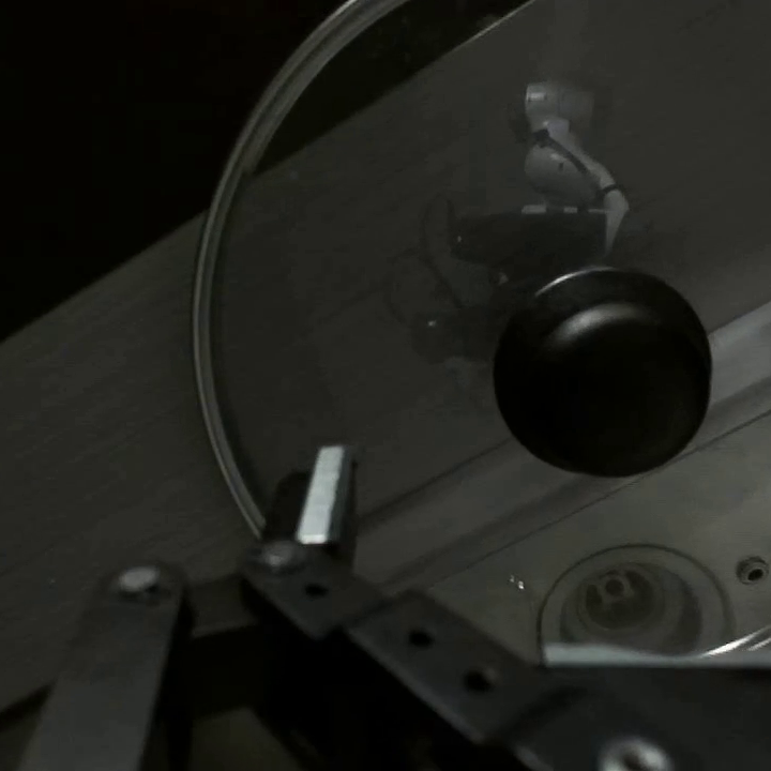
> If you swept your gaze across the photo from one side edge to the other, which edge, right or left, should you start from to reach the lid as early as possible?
right
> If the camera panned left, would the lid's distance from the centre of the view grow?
yes
